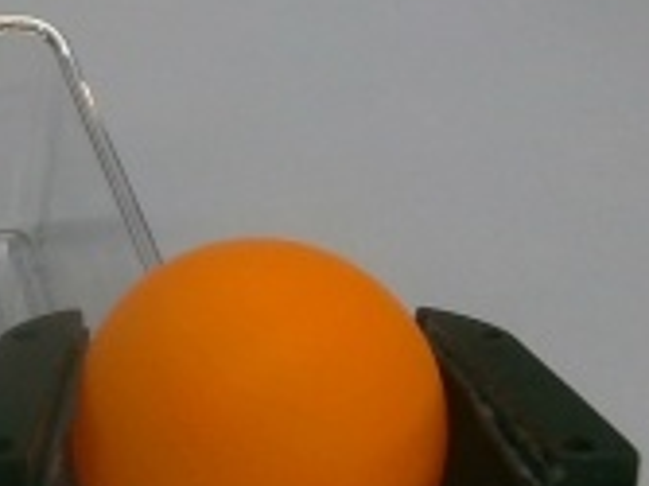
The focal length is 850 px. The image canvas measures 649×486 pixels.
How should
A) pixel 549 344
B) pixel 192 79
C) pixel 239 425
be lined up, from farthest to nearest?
pixel 192 79, pixel 549 344, pixel 239 425

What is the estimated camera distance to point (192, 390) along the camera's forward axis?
2.70 inches

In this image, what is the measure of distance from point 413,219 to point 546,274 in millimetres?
48

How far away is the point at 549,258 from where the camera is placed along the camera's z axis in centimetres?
30.9

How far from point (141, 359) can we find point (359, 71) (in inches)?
10.94

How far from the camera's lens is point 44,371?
0.084 metres

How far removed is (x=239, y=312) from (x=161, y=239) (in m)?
0.192

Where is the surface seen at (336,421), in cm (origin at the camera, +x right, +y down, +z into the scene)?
(0.1, 1.5, 6.9)

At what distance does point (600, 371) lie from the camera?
11.17 inches

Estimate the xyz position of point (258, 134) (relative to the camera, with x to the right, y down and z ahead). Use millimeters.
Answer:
(-24, -37, 300)

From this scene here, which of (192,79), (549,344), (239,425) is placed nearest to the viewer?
(239,425)

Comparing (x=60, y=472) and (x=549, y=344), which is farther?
(x=549, y=344)

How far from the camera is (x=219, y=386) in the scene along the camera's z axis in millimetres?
68

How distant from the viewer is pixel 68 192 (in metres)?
0.220

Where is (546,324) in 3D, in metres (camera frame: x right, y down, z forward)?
(0.070, 0.027, 0.289)

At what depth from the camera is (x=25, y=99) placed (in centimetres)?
20.5

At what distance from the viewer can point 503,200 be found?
12.60 inches

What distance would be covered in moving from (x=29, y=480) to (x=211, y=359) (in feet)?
0.063

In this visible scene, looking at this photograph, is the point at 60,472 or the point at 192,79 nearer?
the point at 60,472

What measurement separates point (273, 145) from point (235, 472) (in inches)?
9.27

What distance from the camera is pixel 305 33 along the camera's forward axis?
1.123 ft

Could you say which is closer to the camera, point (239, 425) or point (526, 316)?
point (239, 425)
